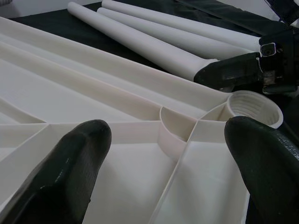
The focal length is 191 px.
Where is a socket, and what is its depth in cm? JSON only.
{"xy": [254, 106], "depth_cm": 19.1}
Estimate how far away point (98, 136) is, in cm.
8.7
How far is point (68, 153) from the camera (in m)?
0.064
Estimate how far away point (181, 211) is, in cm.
12.8
